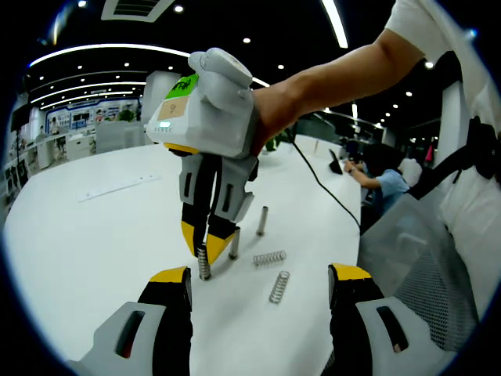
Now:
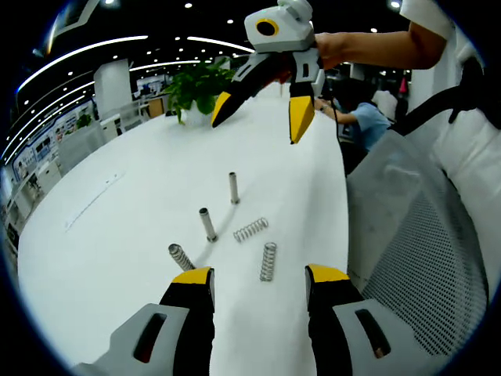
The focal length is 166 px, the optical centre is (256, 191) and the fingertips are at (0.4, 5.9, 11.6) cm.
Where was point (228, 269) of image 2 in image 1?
[242, 286]
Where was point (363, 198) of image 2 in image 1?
[373, 262]
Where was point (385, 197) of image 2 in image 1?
[395, 263]
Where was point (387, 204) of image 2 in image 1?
[396, 270]
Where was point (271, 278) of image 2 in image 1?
[279, 301]
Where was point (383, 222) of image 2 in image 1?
[388, 287]
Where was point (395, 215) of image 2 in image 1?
[401, 280]
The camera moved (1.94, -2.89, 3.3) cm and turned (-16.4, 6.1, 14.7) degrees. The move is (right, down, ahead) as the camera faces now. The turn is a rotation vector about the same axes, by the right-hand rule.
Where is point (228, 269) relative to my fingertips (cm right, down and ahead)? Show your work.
Same point in image 1: (242, 286)
Lens distortion: too large to triangulate
Depth ≈ 19.4 cm
Right of the camera ≈ -3.5 cm
Down from the camera ≈ 9.9 cm
Offset = (right, down, depth) − fingertips = (-3.5, 9.9, 19.4) − (0.4, 5.9, 11.6) = (-3.9, 4.0, 7.8) cm
Between the fingers? no
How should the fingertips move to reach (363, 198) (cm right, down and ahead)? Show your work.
Same point in image 1: (373, 262)
Lens distortion: too large to triangulate
Depth ≈ 27.6 cm
Right of the camera ≈ 21.0 cm
Down from the camera ≈ 1.4 cm
Offset = (right, down, depth) − fingertips = (21.0, 1.4, 27.6) − (0.4, 5.9, 11.6) = (20.6, -4.5, 16.0) cm
Between the fingers? no
